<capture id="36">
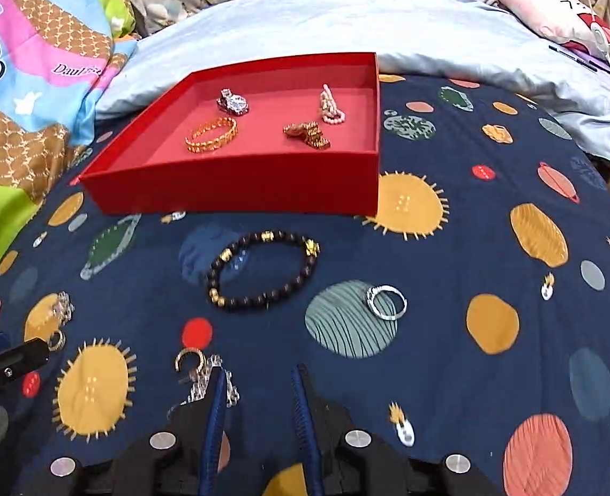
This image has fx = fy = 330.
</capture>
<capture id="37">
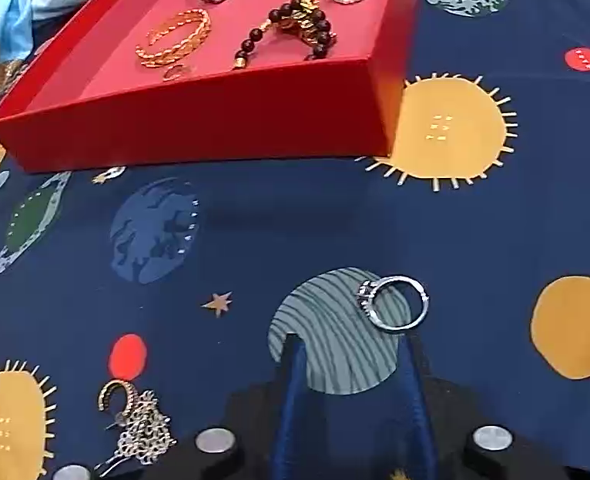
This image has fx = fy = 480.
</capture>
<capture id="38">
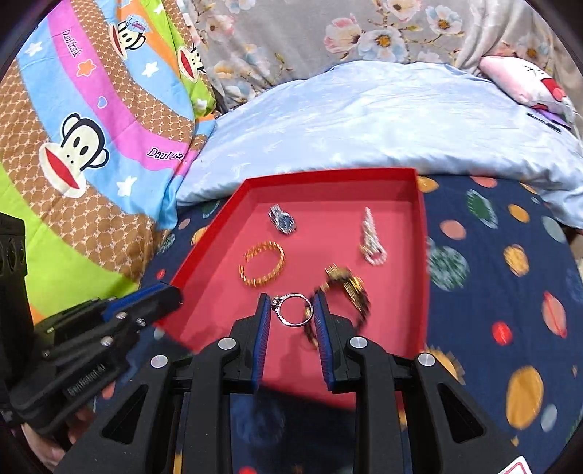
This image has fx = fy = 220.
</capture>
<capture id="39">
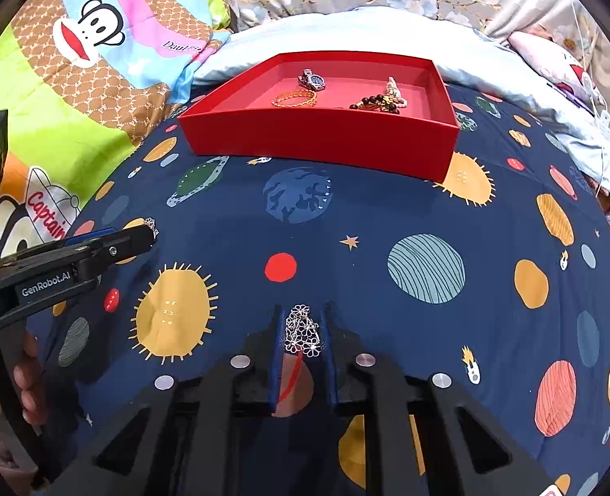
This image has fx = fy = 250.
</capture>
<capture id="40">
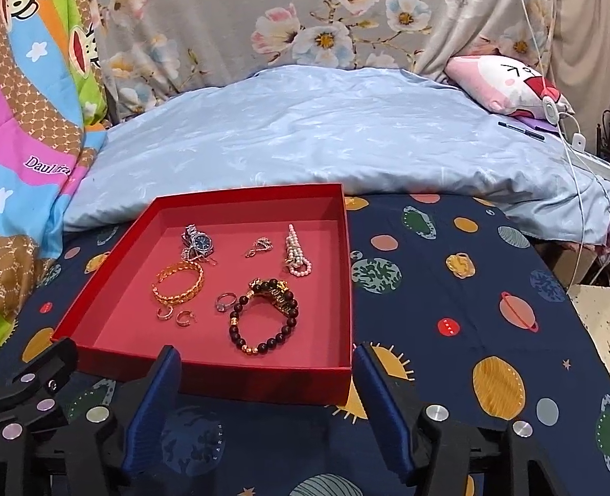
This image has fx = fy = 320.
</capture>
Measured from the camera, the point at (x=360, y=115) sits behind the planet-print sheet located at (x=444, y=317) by 41.1 centimetres.
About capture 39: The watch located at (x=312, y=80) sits 28.7 centimetres from the camera.
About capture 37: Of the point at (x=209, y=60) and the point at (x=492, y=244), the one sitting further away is the point at (x=209, y=60).
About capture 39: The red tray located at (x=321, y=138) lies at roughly 17.4 centimetres from the camera.
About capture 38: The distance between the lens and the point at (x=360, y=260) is 22.3 centimetres.
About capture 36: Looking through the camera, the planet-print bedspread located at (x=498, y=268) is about 18.1 centimetres away.
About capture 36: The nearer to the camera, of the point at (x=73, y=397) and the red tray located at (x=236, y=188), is the point at (x=73, y=397).
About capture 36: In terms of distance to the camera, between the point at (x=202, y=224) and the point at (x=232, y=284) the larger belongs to the point at (x=202, y=224).
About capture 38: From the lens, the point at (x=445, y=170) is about 25.8 centimetres away.
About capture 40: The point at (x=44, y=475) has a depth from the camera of 4.5 centimetres.
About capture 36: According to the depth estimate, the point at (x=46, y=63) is 44.2 centimetres from the camera.
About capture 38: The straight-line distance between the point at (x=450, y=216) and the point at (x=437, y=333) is 14.5 centimetres.
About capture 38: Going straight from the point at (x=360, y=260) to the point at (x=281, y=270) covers 8.6 centimetres.
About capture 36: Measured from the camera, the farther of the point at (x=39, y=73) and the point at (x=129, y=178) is the point at (x=39, y=73).
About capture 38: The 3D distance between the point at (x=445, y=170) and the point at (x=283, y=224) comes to 24.6 centimetres.
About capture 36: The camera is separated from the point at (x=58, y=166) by 37.3 centimetres.
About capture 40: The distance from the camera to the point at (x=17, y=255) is 32.2 centimetres.
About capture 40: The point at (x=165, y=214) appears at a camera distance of 38.8 centimetres.
